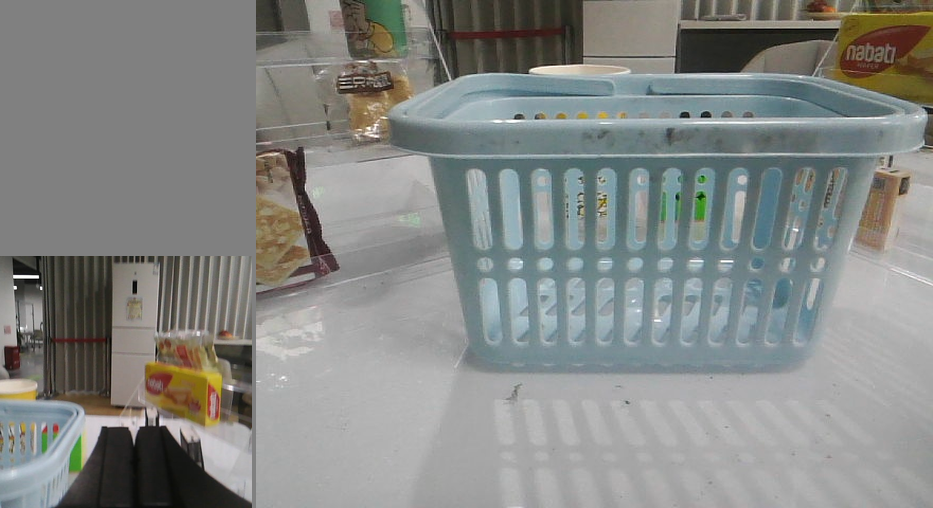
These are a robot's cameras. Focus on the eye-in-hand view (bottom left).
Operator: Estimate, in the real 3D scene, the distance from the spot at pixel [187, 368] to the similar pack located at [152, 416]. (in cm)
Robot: Roughly 12.1 centimeters
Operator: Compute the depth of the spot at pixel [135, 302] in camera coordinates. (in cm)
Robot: Roughly 318.9 centimeters
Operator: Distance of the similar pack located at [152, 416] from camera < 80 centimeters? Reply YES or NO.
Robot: YES
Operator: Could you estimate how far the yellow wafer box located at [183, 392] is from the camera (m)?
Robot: Roughly 0.499 meters
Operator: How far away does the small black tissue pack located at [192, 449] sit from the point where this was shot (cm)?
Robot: Roughly 41.0 centimeters
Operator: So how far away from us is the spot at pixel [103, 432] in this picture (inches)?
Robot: Roughly 4.2 inches
